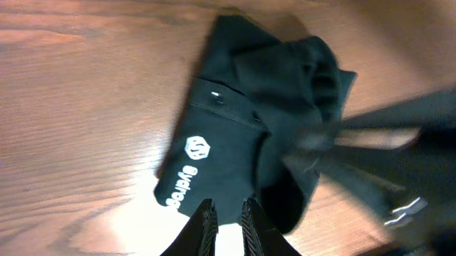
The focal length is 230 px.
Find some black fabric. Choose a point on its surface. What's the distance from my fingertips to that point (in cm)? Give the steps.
Where the fingertips would meet: at (227, 209), depth ≈ 9.5 cm
Black fabric: at (271, 84), depth ≈ 23.4 cm
Ahead = object depth - fingertip depth = 23.4 - 9.5 = 13.9 cm
Right of the fingertips ≈ 4.4 cm
Down from the fingertips ≈ -7.7 cm
Straight-line distance = sqrt(ahead^2 + right^2 + down^2) = sqrt(13.9^2 + 4.4^2 + (-7.7)^2) = 16.5 cm
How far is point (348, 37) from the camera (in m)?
0.300
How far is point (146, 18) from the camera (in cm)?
24.6
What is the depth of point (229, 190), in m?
0.251
